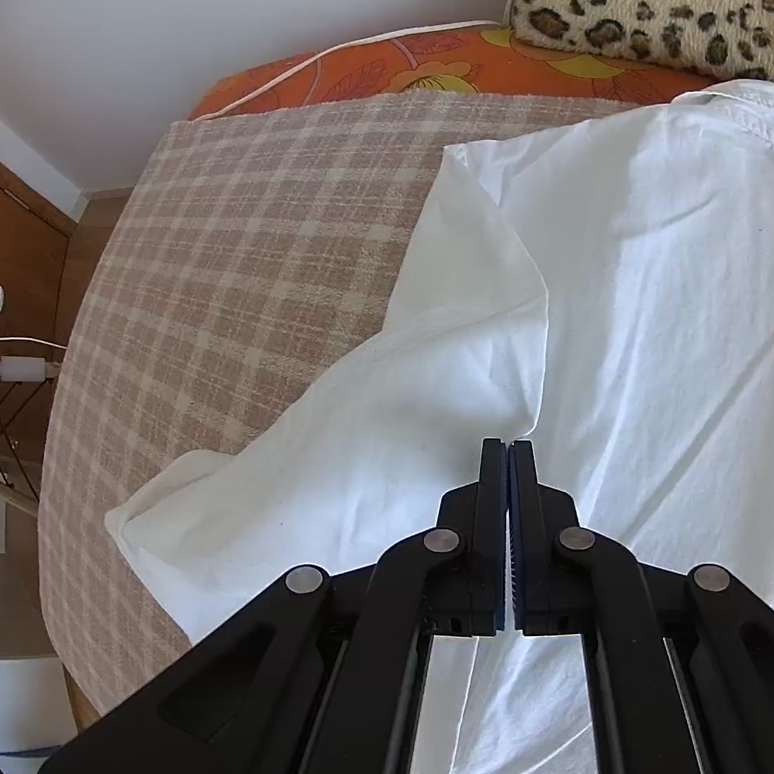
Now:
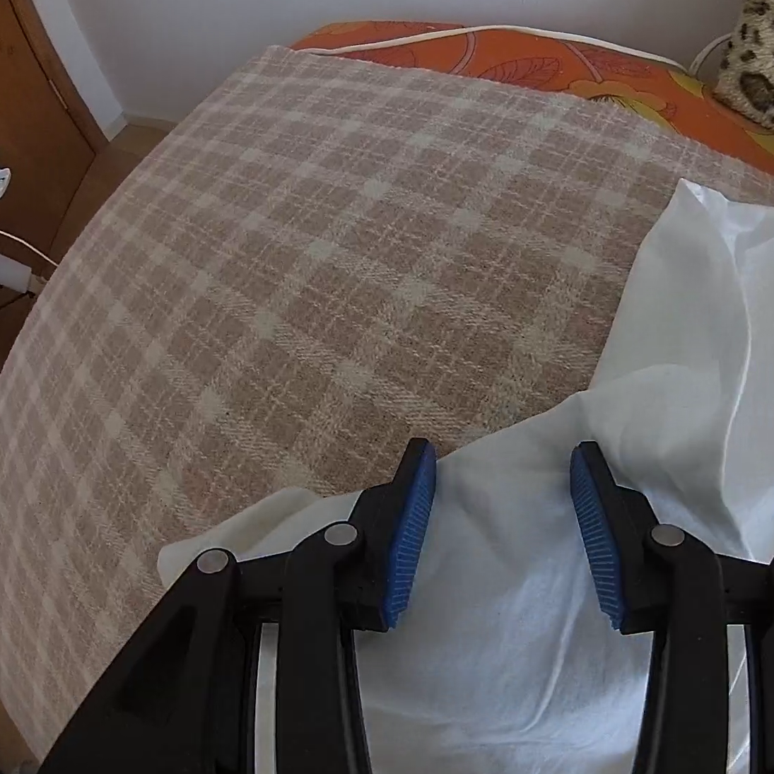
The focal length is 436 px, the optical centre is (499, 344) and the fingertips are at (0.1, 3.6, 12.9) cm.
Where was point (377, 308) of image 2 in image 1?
[261, 308]
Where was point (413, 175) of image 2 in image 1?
[275, 206]
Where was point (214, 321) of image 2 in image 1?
[176, 348]
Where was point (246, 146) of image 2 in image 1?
[172, 216]
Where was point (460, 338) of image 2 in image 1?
[307, 313]
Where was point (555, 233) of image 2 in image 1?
[363, 218]
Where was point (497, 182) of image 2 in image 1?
[327, 192]
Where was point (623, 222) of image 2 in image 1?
[413, 192]
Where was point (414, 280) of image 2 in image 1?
[280, 283]
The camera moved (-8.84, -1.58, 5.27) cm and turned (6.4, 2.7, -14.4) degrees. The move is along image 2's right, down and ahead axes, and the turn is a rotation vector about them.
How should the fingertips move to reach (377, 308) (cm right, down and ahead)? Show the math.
Same point in image 1: (261, 308)
Lens distortion: too large to triangulate
Depth by eye ≈ 15.4 cm
Right of the camera = (x - centre x) · depth / focal length = (377 - 499) · 15.4 / 436 = -4.3 cm
Down from the camera = (y - centre y) · depth / focal length = (308 - 344) · 15.4 / 436 = -1.3 cm
From the fingertips = (right, down, depth) - fingertips = (-4.3, -1.3, 15.4) - (0.1, 3.6, 12.9) = (-4.4, -4.9, 2.5) cm
If I closed now, would that point be between the fingertips? no
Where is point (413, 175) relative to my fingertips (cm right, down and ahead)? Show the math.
Same point in image 1: (275, 206)
Lens distortion: too large to triangulate
Depth by eye ≈ 18.5 cm
Right of the camera ≈ -3.9 cm
Down from the camera ≈ -7.7 cm
From the fingertips = (right, down, depth) - fingertips = (-3.9, -7.7, 18.5) - (0.1, 3.6, 12.9) = (-4.0, -11.3, 5.6) cm
If I closed now, would that point be between the fingertips? no
